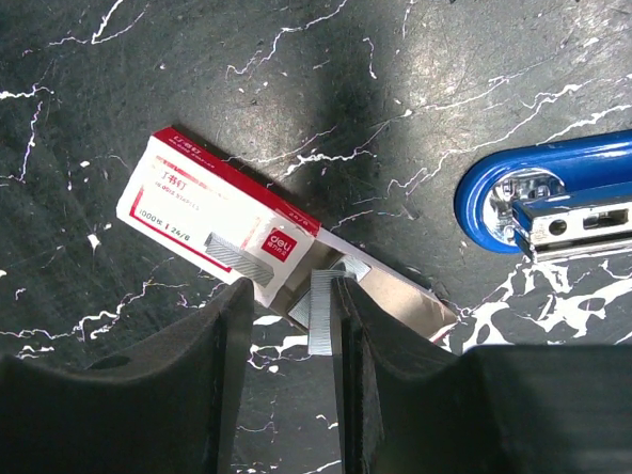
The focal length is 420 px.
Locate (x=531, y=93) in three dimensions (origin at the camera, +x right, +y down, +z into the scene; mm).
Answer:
(71, -48, 139)

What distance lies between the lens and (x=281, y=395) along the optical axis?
0.665 feet

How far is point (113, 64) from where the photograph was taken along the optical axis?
15.1 cm

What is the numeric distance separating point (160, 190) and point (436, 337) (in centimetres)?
12.0

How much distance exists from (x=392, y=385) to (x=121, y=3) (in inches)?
6.00

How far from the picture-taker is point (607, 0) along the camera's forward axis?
0.414 ft

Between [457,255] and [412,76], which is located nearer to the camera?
[412,76]

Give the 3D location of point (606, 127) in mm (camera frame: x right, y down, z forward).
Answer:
(98, -37, 140)

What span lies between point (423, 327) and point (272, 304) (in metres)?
0.062

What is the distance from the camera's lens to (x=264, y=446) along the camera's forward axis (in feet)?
0.715

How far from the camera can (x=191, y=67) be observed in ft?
0.487

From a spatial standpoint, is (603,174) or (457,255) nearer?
(603,174)

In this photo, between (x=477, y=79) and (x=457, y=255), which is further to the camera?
(x=457, y=255)

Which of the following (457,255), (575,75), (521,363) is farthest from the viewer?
(457,255)

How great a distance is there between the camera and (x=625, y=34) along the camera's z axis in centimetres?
12.9

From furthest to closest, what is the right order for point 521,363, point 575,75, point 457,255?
point 457,255 → point 575,75 → point 521,363

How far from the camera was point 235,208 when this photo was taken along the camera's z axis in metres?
0.150

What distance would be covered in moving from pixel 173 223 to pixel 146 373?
0.331 ft

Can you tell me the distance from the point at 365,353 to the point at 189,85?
0.117 metres

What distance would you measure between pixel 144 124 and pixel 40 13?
0.051 m

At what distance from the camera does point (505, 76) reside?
0.451 ft

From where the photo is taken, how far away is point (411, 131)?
0.148 m

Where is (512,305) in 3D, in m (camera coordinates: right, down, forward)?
(0.080, 0.028, 0.169)
